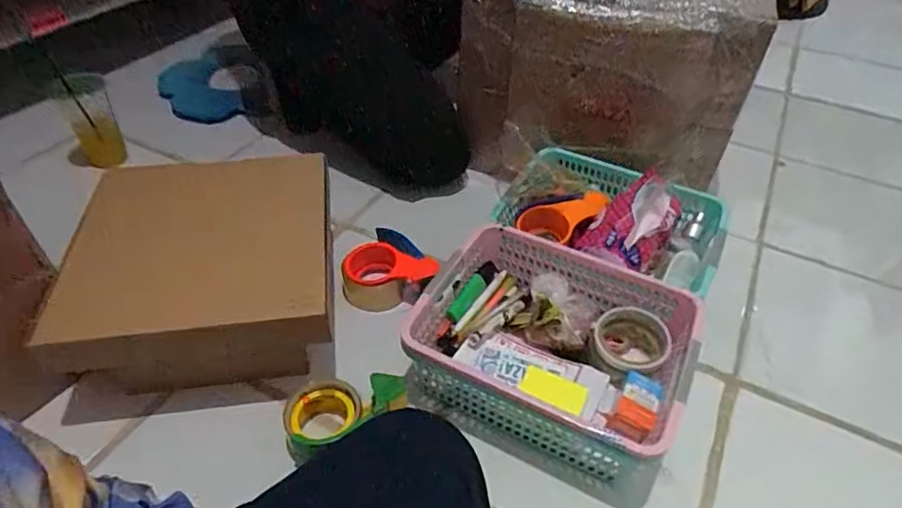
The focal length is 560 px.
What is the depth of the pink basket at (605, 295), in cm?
70.0
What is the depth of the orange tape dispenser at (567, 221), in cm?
83.8
